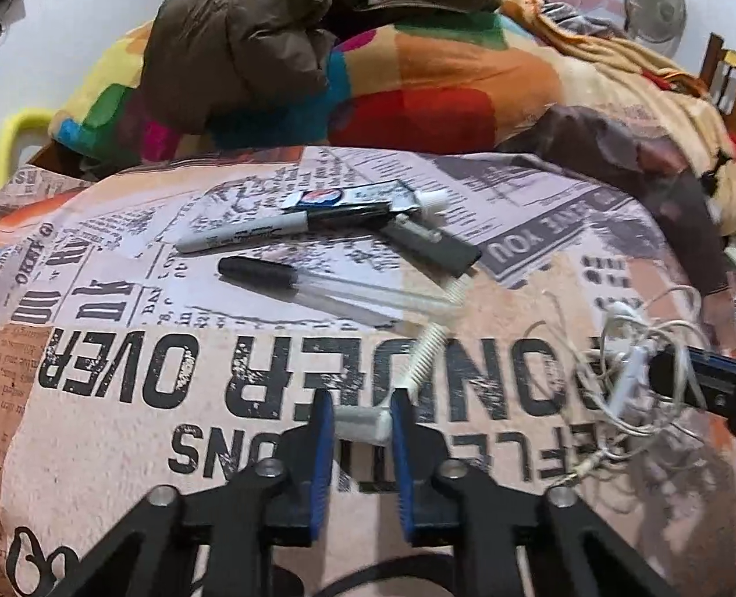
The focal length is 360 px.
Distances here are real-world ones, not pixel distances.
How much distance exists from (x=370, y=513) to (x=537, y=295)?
0.140 meters

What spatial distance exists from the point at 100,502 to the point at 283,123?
365 millimetres

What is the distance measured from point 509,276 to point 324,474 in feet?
0.496

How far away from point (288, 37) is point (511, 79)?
0.236 metres

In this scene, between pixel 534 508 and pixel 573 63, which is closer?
pixel 534 508

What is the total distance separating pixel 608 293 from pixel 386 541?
0.184 m

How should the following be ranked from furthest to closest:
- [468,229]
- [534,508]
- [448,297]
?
[468,229] > [448,297] > [534,508]

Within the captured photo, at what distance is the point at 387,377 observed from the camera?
15.2 cm

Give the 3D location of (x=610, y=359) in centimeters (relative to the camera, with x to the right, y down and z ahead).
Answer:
(12.0, 2.9, 14.6)

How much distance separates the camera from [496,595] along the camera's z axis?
4.0 centimetres

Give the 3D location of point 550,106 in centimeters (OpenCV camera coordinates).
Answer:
(19.1, -20.3, 30.1)

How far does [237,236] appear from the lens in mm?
201

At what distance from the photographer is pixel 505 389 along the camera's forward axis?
0.485 ft

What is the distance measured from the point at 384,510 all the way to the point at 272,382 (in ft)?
0.237

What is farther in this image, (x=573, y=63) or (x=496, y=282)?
(x=573, y=63)

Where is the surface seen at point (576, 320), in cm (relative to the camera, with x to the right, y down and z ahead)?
(11.4, 1.1, 17.1)

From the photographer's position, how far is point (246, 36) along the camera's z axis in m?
0.212

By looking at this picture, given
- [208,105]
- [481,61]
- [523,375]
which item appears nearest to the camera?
[523,375]

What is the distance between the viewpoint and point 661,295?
184 mm

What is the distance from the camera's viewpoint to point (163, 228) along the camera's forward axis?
0.221 meters

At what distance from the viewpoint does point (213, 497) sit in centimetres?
6.6

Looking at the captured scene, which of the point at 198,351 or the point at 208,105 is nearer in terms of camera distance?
the point at 198,351

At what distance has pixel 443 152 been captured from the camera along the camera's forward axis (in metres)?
0.342
